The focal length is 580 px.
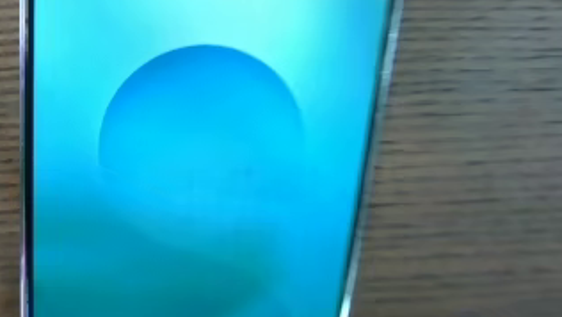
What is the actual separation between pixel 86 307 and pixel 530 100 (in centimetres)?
10.7

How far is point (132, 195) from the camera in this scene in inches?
4.25

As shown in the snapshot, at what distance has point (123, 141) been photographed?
0.105m

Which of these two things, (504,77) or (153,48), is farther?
(504,77)

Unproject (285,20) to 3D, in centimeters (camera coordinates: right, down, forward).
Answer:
(0.0, -2.5, 10.7)

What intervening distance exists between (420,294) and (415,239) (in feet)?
0.049

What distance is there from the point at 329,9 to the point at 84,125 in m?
0.050

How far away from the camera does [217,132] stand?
0.357ft

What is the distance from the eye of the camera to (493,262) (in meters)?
0.150

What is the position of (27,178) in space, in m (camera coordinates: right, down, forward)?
(-0.048, 0.004, 0.104)

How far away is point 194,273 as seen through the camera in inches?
4.59

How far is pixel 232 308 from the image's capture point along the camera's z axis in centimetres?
12.2

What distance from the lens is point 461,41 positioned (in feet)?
0.429

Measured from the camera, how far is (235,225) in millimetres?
116

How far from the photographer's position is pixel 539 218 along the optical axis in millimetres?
150

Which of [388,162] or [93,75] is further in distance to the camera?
[388,162]

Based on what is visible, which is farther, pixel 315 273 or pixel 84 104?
pixel 315 273

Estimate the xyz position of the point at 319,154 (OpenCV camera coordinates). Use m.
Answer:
(0.007, -0.001, 0.117)

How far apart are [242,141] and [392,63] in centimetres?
3.8

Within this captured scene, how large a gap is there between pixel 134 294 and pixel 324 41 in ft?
0.204

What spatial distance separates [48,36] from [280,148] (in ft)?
0.158
